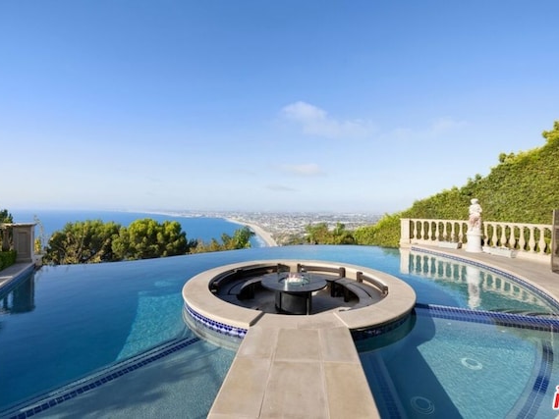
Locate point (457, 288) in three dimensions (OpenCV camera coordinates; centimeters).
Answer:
(522, 235, 773)

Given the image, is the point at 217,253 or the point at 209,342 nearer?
the point at 209,342

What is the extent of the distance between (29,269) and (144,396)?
9.63m

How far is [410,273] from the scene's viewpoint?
9.50 meters

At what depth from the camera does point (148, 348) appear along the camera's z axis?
4.53 meters

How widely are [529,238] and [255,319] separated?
12.5 metres

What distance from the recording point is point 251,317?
15.0ft

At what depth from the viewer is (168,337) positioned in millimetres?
4981

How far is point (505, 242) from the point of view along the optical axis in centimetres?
1201

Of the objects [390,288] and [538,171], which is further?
[538,171]

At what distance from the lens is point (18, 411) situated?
3124 millimetres

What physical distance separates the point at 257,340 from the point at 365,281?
4705 mm

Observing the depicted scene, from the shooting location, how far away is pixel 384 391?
3359 millimetres

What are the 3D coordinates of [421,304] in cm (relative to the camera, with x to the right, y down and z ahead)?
(337, 227, 626)

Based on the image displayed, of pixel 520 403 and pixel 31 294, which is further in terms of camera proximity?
pixel 31 294

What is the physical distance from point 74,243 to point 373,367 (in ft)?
78.6

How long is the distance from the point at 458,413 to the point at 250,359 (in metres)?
2.45

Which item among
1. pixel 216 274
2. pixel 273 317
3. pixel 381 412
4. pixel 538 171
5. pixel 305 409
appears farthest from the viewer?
pixel 538 171

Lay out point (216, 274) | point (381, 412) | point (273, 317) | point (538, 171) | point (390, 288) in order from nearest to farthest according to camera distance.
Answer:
point (381, 412)
point (273, 317)
point (390, 288)
point (216, 274)
point (538, 171)

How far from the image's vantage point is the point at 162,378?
361 centimetres

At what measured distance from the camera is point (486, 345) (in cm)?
444

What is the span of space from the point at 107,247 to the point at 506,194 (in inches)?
1135

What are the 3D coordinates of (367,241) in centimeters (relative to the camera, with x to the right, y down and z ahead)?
(629, 234, 1890)
